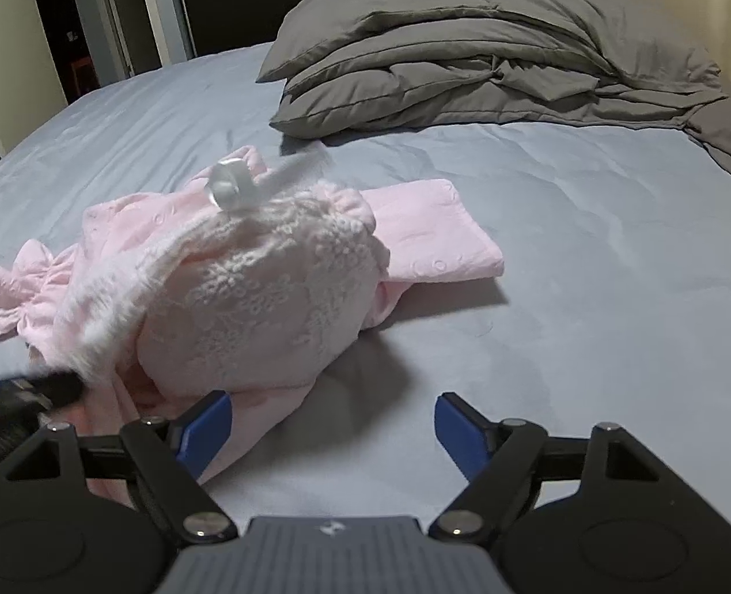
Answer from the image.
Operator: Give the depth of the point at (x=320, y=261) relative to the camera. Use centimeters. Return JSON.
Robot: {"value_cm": 18.8}
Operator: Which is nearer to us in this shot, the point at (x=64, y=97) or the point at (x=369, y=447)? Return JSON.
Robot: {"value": "point at (x=369, y=447)"}
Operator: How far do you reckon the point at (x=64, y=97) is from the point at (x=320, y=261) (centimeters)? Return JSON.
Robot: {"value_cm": 295.7}
